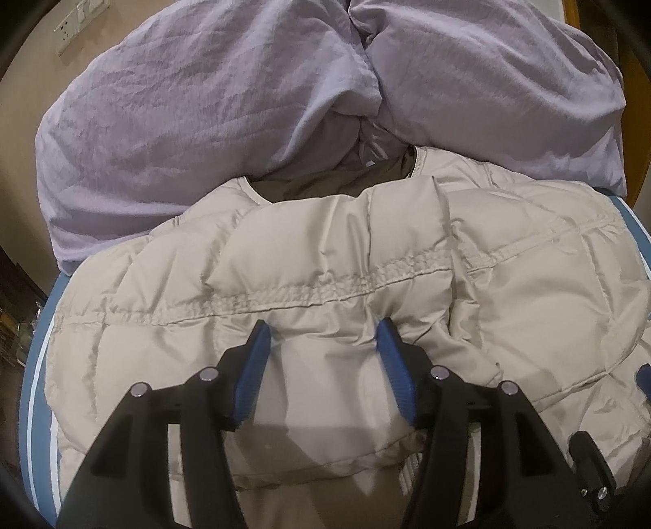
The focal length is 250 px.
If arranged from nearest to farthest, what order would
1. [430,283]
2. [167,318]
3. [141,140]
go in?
[430,283], [167,318], [141,140]

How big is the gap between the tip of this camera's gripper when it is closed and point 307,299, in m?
0.019

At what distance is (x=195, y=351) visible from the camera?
121mm

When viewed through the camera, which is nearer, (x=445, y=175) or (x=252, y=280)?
(x=252, y=280)

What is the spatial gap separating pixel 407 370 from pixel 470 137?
0.258 meters

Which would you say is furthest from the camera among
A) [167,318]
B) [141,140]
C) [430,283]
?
[141,140]

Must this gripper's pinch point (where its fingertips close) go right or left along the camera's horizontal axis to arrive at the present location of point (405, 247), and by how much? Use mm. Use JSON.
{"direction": "right", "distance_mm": 42}

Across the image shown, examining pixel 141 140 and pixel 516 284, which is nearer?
pixel 516 284

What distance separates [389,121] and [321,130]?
7.6 cm

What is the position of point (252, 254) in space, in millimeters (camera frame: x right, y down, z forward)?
(-42, -7, 141)

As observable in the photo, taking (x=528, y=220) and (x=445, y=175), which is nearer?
(x=528, y=220)

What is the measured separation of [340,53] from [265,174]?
0.532 ft

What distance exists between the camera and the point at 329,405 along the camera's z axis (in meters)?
0.101

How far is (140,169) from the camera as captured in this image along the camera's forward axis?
21.7cm

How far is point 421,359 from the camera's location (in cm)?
8.7

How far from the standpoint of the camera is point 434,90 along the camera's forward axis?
18.9 centimetres

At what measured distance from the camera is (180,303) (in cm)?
13.9

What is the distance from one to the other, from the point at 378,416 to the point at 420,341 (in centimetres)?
4.1

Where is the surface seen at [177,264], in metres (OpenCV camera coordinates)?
(-0.098, -0.001, 0.148)

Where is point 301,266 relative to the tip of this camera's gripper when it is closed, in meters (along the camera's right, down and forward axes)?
(-0.012, -0.034, 0.005)

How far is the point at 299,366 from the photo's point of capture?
11.4 cm

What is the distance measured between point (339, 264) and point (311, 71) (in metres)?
0.208

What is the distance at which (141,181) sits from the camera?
226 millimetres

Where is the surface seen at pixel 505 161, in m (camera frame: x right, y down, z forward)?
(0.217, -0.125, 0.222)

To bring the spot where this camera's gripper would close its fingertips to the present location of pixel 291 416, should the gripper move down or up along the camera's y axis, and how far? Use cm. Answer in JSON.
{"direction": "down", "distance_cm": 3.4}

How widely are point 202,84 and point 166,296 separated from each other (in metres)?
0.211

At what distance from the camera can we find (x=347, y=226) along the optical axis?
0.139 metres
